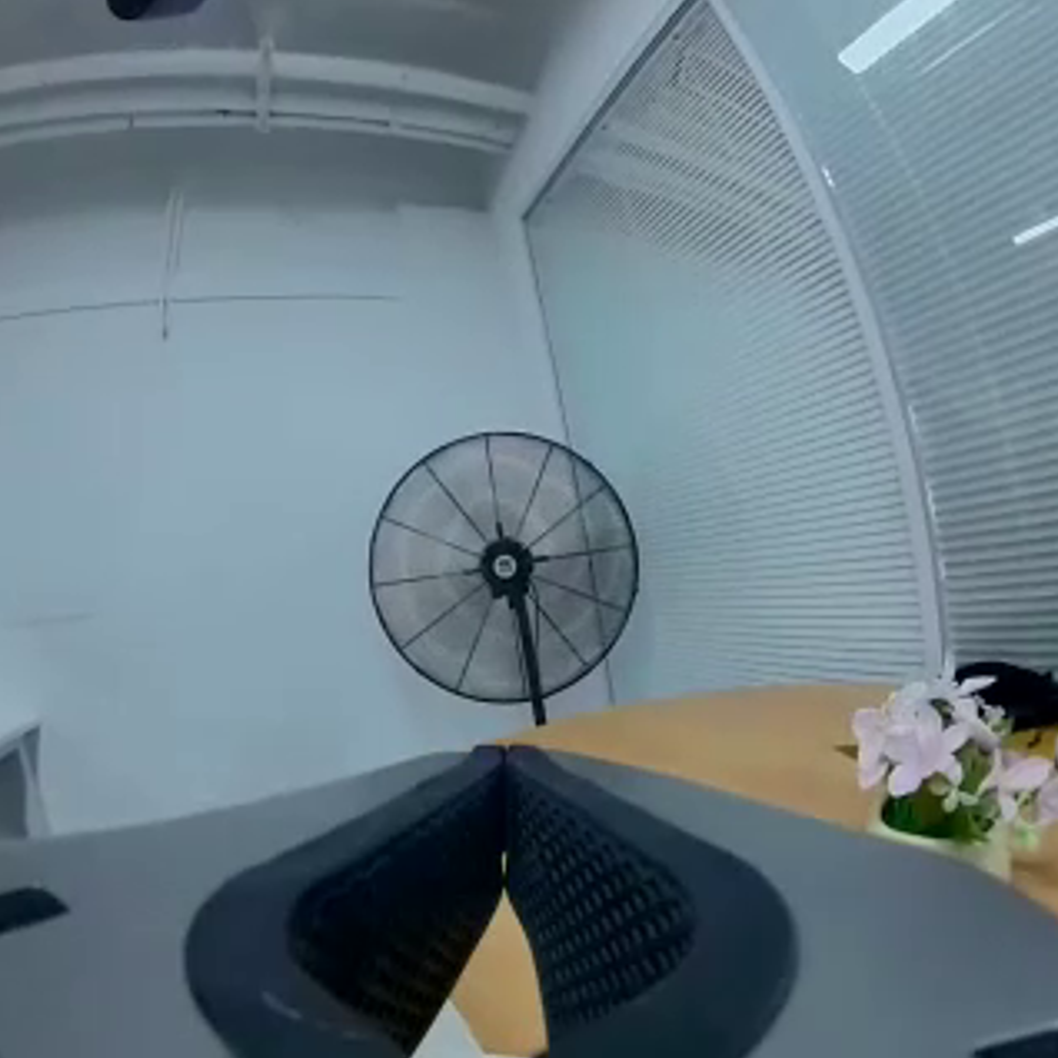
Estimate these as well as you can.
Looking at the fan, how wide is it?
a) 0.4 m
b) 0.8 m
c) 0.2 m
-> b
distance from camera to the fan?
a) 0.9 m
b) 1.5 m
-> b
